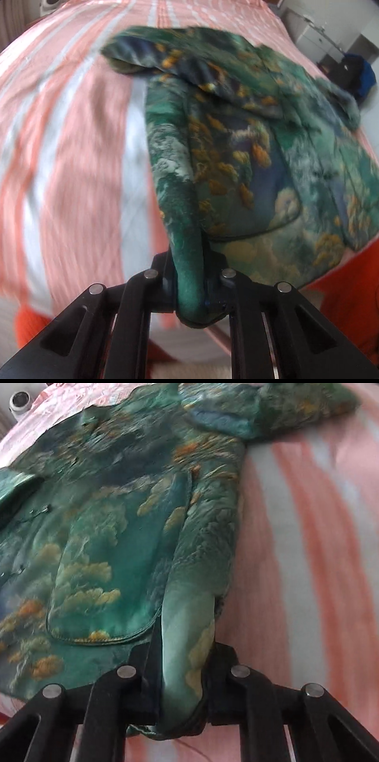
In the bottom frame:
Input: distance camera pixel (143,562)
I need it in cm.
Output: The depth is 17.6 cm.
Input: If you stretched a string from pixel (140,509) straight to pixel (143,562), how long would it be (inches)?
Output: That's roughly 2.4 in.
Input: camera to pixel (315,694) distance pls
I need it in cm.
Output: Around 6.6 cm.
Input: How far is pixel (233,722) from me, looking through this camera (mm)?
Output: The depth is 68 mm.
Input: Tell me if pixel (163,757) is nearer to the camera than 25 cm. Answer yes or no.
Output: Yes.
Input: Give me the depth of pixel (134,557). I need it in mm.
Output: About 182 mm.
